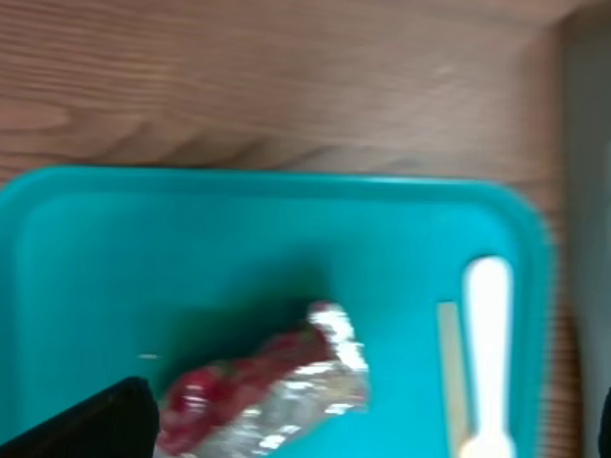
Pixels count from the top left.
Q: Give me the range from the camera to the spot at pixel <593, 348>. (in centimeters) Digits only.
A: 25.4
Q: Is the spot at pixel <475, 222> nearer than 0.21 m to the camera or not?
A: Nope
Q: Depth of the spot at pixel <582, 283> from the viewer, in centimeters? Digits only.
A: 26.0
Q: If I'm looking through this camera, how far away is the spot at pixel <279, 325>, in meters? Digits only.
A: 0.285
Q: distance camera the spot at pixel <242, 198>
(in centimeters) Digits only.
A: 27.9
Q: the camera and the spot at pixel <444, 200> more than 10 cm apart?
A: Yep
